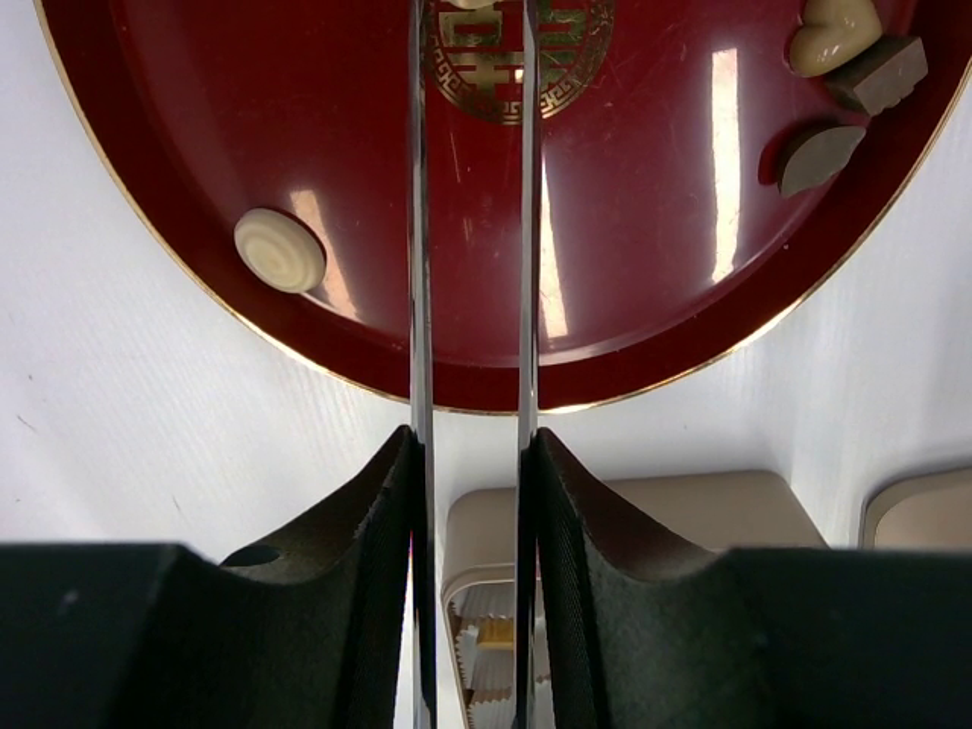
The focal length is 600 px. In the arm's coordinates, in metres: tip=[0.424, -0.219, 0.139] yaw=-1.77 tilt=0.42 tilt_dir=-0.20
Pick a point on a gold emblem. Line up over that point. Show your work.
Gold emblem: pixel (474, 44)
Going straight down, the gripper lands at: (476, 287)
Gap right in the image: about -0.001 m
Gap up in the image: about 0.092 m
Image right, in the arm's axes = (cos(yaw), sin(yaw)) = (cos(-1.77), sin(-1.77)) = (-0.198, -0.980)
Image up, in the arm's axes = (-sin(yaw), cos(yaw)) = (0.980, -0.198)
Move = gap right * image right + gap up * image up = -0.001 * (-0.198, -0.980) + 0.092 * (0.980, -0.198) = (0.090, -0.017) m
Goal = tip + move = (0.424, -0.219) + (0.090, -0.017) = (0.514, -0.236) m
Distance to move = sqrt(0.090^2 + (-0.017)^2) = 0.092 m
Lined up already (within 0.02 m)? 0.092 >= 0.02, so no
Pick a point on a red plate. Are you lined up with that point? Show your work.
Red plate: pixel (224, 110)
Going straight down, the gripper lands at: (476, 287)
Gap right in the image: about -0.095 m
Gap up in the image: about 0.070 m
Image right, in the arm's axes = (cos(yaw), sin(yaw)) = (cos(-1.77), sin(-1.77)) = (-0.198, -0.980)
Image up, in the arm's axes = (-sin(yaw), cos(yaw)) = (0.980, -0.198)
Move = gap right * image right + gap up * image up = -0.095 * (-0.198, -0.980) + 0.070 * (0.980, -0.198) = (0.087, 0.079) m
Goal = tip + move = (0.424, -0.219) + (0.087, 0.079) = (0.511, -0.140) m
Distance to move = sqrt(0.087^2 + 0.079^2) = 0.118 m
Lined up (within 0.02 m)? 0.118 >= 0.02, so no
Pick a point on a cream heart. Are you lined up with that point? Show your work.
Cream heart: pixel (842, 29)
Going straight down, the gripper lands at: (476, 287)
Gap right in the image: about 0.122 m
Gap up in the image: about 0.097 m
Image right, in the arm's axes = (cos(yaw), sin(yaw)) = (cos(-1.77), sin(-1.77)) = (-0.198, -0.980)
Image up, in the arm's axes = (-sin(yaw), cos(yaw)) = (0.980, -0.198)
Move = gap right * image right + gap up * image up = 0.122 * (-0.198, -0.980) + 0.097 * (0.980, -0.198) = (0.071, -0.139) m
Goal = tip + move = (0.424, -0.219) + (0.071, -0.139) = (0.495, -0.358) m
Distance to move = sqrt(0.071^2 + (-0.139)^2) = 0.156 m
Lined up (within 0.02 m)? 0.156 >= 0.02, so no
